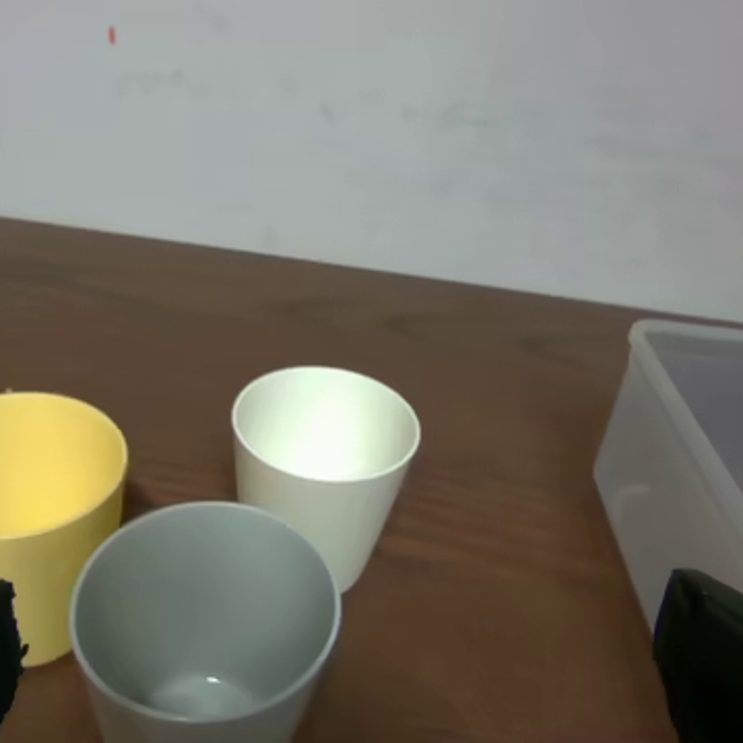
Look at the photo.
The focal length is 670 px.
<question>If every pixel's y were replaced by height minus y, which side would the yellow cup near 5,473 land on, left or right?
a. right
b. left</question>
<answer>b</answer>
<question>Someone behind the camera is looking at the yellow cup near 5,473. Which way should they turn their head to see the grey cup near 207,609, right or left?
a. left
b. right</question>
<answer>b</answer>
